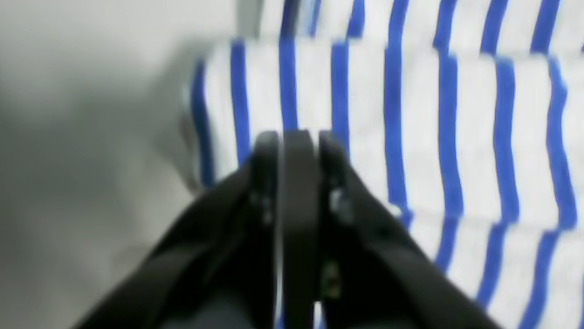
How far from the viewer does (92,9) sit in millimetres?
218

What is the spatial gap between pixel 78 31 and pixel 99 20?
1.2 cm

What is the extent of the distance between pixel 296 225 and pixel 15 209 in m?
0.191

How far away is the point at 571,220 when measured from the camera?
17.4 centimetres

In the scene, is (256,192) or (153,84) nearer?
(256,192)

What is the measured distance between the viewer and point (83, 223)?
219 millimetres

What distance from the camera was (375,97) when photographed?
187 millimetres

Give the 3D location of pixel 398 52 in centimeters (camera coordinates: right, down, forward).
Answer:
(4.1, -4.4, 18.6)

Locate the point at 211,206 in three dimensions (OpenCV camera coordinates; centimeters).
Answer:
(-1.6, 0.8, 9.2)

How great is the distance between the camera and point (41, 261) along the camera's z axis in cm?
22.4

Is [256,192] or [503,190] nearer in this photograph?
[256,192]

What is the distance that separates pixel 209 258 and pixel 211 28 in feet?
0.479

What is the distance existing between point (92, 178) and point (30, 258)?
0.051 m

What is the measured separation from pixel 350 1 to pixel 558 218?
114 mm

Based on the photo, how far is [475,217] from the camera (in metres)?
0.180

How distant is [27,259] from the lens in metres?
0.226

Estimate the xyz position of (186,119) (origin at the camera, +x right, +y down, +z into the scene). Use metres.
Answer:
(-0.046, -0.019, 0.205)

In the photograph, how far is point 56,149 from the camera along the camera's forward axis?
22.2 centimetres

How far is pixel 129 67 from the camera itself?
21.3cm

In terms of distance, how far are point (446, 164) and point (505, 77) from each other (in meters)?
0.039

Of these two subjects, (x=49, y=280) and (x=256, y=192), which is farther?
(x=49, y=280)
